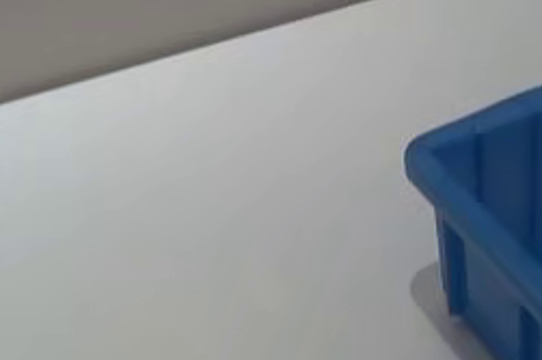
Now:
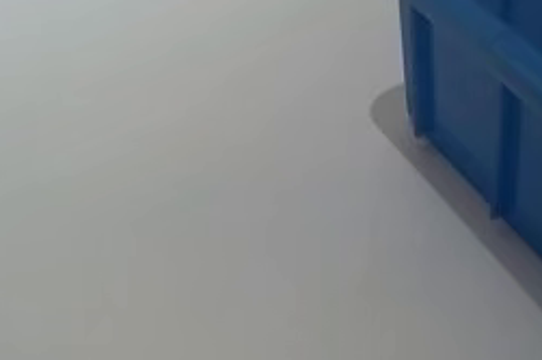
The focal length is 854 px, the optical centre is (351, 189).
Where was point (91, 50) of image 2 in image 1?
[163, 221]
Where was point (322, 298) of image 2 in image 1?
out of view
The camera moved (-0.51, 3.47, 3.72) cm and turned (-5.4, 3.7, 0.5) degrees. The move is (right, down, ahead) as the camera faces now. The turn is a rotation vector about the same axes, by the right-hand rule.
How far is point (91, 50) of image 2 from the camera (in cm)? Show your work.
Match in image 1: (163, 221)
Lens distortion: small
Without the rotation = (163, 221) rotated by (5.4, -3.7, -0.5) degrees = (104, 142)
Shift in y = 142 - 50 = 92 px
Pixels from centre = 142 - 189 = -47 px
Depth = (focal length * move down - pixels from centre * move ahead) / shift = (854 * 3.47 - (-47) * 3.72) / 92 = (2963.38 - (-174.84)) / 92 = 3138.22 / 92 = 34.1 cm
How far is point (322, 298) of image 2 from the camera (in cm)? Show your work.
Match in image 1: out of view, so can't triangulate
Depth by eye: about 24.8 cm
